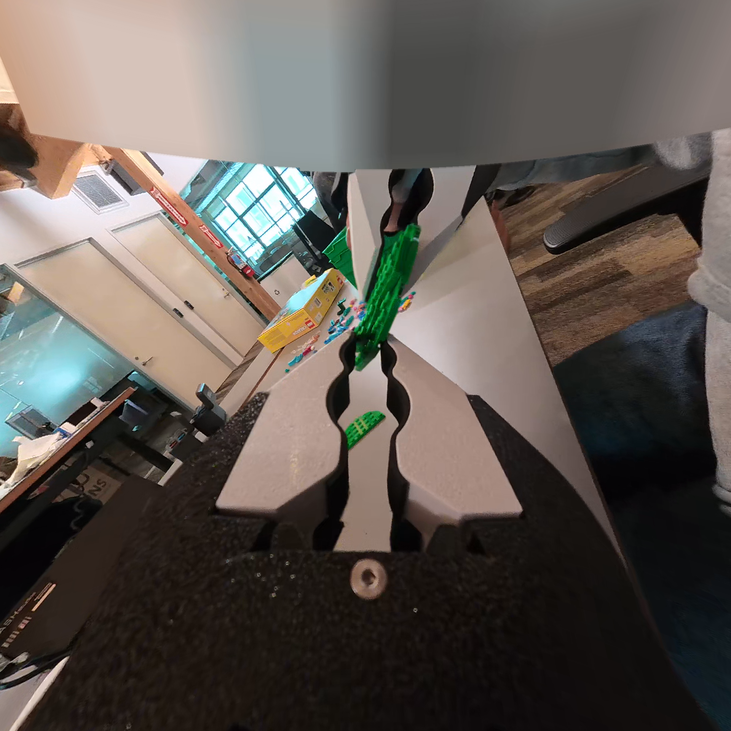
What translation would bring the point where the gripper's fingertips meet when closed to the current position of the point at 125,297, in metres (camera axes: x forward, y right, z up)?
(3.787, -3.088, 0.852)

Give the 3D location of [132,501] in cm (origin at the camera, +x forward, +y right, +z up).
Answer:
(55.8, -42.4, -24.8)

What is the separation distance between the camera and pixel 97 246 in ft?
12.690

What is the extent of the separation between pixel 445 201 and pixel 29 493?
192.9cm

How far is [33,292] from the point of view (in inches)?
127.97

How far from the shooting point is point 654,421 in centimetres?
30.8

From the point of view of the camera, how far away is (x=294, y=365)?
67.6 centimetres

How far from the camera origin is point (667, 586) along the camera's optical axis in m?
0.222

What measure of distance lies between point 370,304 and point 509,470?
0.083 meters

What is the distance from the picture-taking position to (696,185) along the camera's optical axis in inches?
12.98

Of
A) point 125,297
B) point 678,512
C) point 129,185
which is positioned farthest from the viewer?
point 129,185

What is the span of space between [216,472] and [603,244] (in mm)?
1976

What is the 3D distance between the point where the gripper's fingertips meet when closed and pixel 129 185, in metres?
5.994

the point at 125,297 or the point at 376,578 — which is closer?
the point at 376,578

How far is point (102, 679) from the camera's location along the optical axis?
0.040 metres

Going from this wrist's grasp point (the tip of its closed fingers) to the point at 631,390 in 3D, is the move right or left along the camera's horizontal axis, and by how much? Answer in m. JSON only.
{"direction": "right", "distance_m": 0.284}

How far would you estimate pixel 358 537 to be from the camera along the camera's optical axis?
24.1cm

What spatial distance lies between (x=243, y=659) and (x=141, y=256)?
5.480 m

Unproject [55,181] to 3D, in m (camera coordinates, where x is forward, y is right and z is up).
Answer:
(3.460, -3.494, 2.072)

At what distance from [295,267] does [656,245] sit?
4.484 m

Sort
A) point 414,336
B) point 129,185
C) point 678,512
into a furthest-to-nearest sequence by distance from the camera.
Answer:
1. point 129,185
2. point 414,336
3. point 678,512

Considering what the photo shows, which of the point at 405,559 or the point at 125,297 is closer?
the point at 405,559

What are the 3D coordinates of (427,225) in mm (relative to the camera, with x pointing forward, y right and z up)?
(159, 32, 73)

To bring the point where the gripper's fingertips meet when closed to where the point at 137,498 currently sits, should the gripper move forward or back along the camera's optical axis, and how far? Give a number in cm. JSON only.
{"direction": "forward", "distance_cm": 41.3}

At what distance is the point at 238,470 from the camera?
71mm

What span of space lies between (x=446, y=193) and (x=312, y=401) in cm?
13.8

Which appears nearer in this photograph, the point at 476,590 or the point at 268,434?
the point at 476,590
